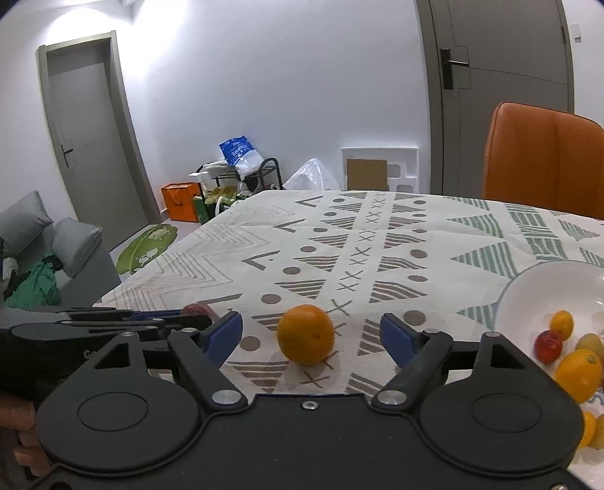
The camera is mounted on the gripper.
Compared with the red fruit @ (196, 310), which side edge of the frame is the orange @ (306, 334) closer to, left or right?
right
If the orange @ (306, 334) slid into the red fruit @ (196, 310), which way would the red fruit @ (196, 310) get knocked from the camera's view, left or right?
left
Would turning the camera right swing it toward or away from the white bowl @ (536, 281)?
toward
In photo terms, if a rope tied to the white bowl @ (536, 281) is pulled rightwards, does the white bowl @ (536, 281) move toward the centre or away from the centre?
away from the centre
